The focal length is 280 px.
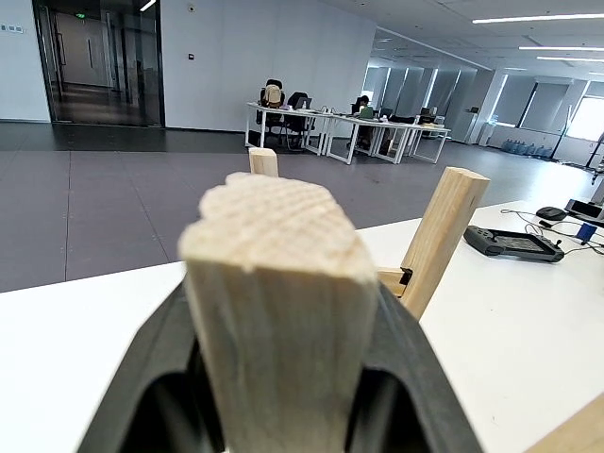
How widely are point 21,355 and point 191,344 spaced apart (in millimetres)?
357

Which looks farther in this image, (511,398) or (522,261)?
(522,261)

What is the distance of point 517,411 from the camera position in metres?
0.315

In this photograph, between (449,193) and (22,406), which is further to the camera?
(22,406)

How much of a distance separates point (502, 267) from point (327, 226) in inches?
28.10

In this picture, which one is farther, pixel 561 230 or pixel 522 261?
pixel 561 230

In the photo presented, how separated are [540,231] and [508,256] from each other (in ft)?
1.094

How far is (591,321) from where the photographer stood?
0.493 meters

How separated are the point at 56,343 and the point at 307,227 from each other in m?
0.372

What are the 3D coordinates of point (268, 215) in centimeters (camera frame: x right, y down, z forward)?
(-0.7, -0.5, 6.6)

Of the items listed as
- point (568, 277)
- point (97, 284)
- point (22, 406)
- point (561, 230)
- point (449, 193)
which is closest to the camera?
point (449, 193)

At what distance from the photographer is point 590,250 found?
2.606 feet

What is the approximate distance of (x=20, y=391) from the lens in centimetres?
25.5

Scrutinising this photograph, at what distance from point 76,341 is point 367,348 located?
0.370m

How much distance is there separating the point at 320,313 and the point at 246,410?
0.090 ft

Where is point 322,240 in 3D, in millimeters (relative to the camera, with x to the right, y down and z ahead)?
(5, 1, 61)

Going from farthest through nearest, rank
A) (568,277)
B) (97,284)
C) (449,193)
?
(568,277) > (97,284) > (449,193)

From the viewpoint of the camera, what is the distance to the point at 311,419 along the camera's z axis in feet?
0.205

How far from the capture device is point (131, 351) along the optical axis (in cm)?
5.9

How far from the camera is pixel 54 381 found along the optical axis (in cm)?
26.9

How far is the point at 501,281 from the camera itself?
565 mm

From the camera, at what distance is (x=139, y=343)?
0.060m

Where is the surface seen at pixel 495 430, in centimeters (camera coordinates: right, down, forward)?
(20.3, 19.9, 29.2)
